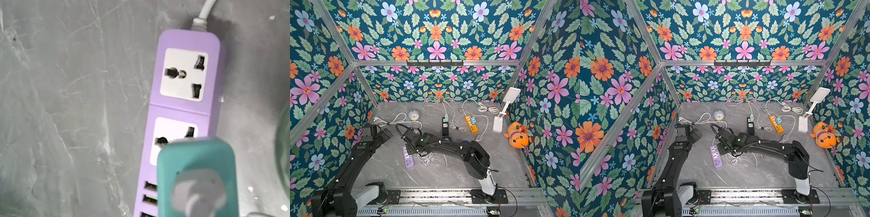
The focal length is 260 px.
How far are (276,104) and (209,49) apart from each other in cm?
6.7

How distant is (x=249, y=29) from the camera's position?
193 millimetres

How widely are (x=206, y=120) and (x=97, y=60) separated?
0.13m

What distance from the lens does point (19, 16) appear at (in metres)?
0.30

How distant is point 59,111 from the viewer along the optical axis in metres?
0.28

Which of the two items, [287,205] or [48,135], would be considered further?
[48,135]

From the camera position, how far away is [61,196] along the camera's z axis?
0.28 m

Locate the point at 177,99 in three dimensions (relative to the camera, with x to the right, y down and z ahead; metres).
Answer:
(0.025, -0.007, 0.186)

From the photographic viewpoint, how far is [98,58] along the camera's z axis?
0.25 meters

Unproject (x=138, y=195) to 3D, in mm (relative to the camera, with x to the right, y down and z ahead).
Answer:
(-2, 61, 207)

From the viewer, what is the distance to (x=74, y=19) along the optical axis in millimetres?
266

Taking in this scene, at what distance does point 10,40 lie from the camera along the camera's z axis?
0.30 metres

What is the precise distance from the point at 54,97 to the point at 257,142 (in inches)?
7.80

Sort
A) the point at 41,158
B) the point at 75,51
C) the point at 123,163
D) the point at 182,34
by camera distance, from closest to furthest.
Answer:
the point at 182,34, the point at 123,163, the point at 75,51, the point at 41,158

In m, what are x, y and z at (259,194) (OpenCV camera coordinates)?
(0.090, 0.062, 0.193)

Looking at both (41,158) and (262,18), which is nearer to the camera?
(262,18)

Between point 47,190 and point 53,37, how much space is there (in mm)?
142

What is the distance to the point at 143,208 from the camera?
0.677 feet

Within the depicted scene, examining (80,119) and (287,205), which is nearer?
(287,205)

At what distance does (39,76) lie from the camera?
28.7cm

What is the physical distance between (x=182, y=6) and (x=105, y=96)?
0.342ft

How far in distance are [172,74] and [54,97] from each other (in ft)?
0.46

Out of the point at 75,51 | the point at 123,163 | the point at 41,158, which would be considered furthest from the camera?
the point at 41,158
